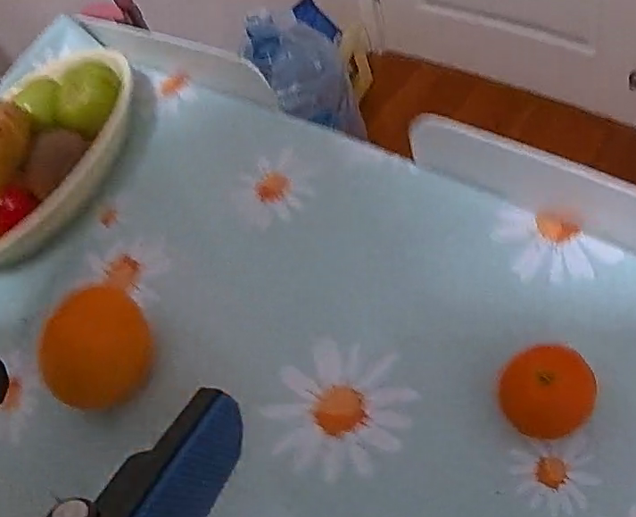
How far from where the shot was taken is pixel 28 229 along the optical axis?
0.984ft

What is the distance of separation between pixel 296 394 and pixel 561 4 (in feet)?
3.673

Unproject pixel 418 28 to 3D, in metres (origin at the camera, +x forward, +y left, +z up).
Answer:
(1.363, -0.247, 0.617)

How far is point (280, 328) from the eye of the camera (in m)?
0.252

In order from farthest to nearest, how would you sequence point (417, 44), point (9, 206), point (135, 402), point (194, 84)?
1. point (417, 44)
2. point (194, 84)
3. point (9, 206)
4. point (135, 402)

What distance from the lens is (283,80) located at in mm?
949

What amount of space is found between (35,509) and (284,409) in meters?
0.153

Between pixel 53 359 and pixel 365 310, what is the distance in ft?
0.480

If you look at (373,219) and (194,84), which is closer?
(373,219)

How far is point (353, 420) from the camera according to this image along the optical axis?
219 millimetres

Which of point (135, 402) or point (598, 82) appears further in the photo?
point (598, 82)

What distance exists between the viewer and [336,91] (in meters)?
0.992

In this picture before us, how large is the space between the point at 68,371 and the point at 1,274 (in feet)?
0.543

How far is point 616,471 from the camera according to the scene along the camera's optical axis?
0.174m

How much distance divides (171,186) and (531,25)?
108.7 centimetres

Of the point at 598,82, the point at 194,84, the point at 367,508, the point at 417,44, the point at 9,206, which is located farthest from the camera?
the point at 417,44

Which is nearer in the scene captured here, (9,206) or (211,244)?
(211,244)

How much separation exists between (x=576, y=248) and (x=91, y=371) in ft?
0.728

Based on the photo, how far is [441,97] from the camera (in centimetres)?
135.4

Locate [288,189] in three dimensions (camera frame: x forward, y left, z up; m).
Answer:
(0.295, 0.016, 0.036)

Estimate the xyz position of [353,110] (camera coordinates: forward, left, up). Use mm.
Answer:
(1069, -64, 294)

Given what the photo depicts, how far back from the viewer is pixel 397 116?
136.1cm

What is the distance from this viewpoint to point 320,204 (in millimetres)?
283
